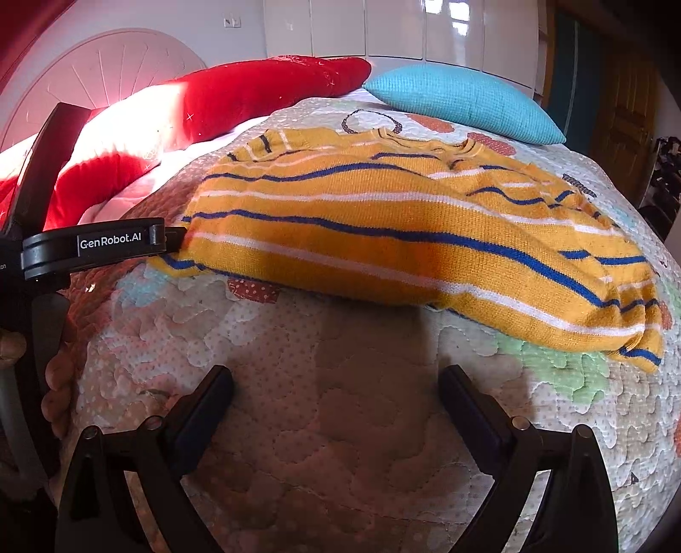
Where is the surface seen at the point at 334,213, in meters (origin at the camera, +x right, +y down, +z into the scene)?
(-0.001, -0.042, 0.132)

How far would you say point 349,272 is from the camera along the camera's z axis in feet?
0.392

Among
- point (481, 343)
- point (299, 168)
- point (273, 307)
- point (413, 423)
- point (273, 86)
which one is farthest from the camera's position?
point (273, 86)

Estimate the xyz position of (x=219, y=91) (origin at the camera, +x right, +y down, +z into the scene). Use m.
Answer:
(-0.238, -0.413, 0.375)

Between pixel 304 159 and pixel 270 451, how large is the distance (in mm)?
181

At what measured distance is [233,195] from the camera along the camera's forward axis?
0.166 m

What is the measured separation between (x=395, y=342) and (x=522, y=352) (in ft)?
0.231

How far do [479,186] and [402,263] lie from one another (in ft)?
0.274

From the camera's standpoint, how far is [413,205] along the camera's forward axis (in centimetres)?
11.6

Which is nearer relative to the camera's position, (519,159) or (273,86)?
(519,159)

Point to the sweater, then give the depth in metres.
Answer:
(404, 238), 0.114 metres

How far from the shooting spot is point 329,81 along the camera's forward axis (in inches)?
24.52

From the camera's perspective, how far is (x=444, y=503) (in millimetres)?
68

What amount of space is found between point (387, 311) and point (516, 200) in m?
0.110

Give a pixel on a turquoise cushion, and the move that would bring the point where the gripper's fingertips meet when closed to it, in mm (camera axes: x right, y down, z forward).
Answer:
(464, 102), offset (254, -416, 241)

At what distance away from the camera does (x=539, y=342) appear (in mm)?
101

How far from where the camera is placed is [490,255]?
100 millimetres

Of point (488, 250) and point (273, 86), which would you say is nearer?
point (488, 250)

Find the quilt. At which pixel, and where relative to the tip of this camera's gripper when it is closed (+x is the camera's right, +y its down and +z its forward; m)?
(341, 426), offset (0.001, 0.017, -0.034)

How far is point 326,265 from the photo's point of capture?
0.122 m
